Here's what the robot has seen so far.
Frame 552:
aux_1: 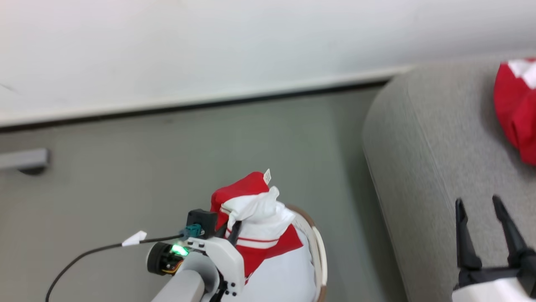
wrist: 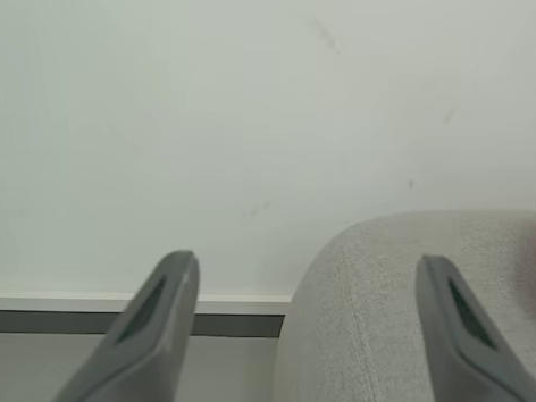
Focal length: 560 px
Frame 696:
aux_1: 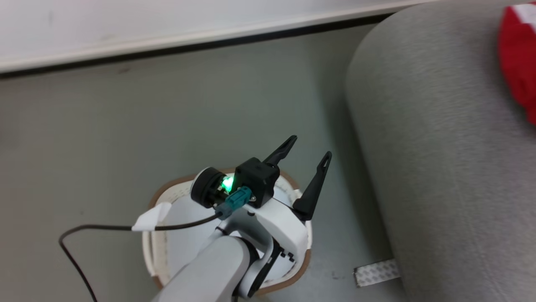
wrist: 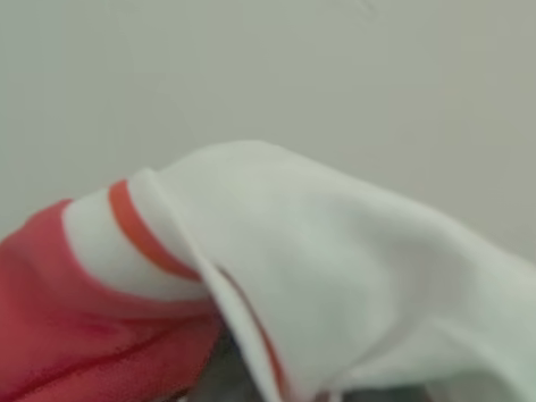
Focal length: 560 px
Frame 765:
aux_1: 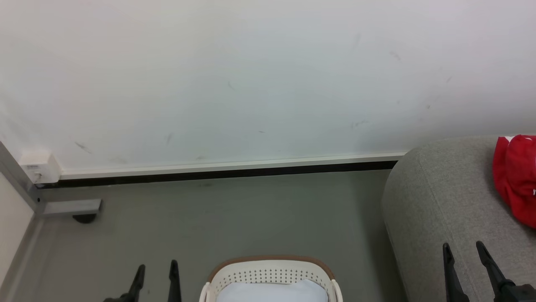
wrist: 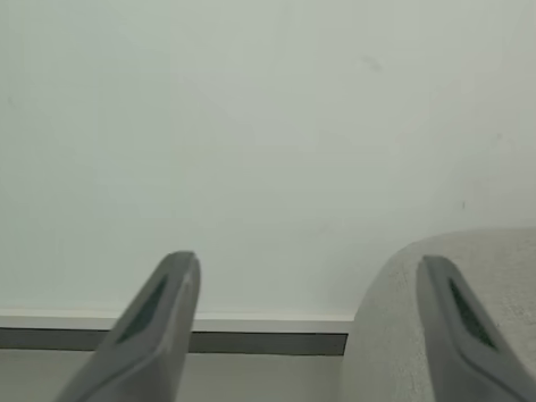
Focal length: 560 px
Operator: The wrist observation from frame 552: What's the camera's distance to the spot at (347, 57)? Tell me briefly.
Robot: Roughly 628 mm.
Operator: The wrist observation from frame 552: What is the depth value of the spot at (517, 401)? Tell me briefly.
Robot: Somewhere near 72 mm.
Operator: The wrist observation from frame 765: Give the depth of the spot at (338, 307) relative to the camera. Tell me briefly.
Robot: About 798 mm.
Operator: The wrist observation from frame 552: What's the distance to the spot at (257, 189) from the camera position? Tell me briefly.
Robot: I'd say 702 mm.
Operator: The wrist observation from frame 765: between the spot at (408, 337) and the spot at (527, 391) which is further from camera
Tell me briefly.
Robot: the spot at (408, 337)
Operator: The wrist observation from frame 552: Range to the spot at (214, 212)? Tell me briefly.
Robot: Looks like 717 mm.
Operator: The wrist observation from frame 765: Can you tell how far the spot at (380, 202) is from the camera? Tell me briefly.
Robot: About 725 mm from the camera.
